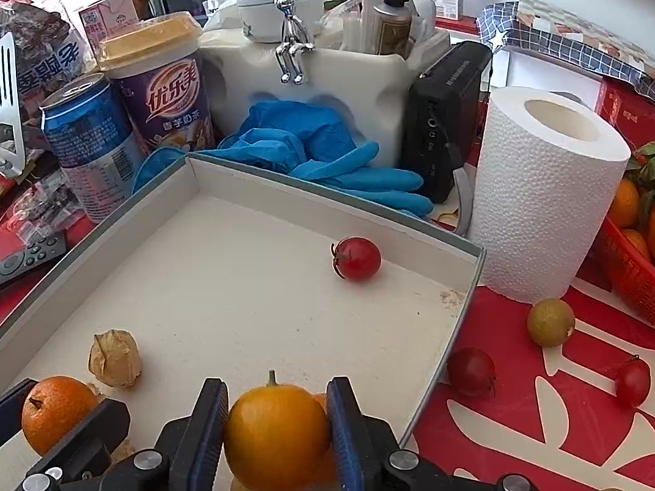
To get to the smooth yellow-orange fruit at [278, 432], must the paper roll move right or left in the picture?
left
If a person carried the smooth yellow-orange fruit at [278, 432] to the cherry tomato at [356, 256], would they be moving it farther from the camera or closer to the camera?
farther
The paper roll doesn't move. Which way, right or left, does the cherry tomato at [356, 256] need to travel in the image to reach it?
right
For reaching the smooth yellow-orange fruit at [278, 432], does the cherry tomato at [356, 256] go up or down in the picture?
down
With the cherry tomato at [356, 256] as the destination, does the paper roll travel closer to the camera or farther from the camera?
farther
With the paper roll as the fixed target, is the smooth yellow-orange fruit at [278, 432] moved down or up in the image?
up
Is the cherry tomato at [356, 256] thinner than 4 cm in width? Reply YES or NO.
YES
